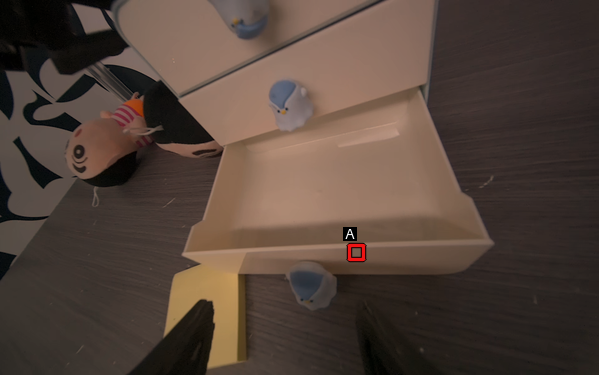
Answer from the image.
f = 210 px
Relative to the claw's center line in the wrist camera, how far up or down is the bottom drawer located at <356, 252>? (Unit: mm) Up 12 millimetres
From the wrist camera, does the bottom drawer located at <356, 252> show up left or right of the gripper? Right
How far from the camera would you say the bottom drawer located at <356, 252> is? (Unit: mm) Roughly 108 millimetres
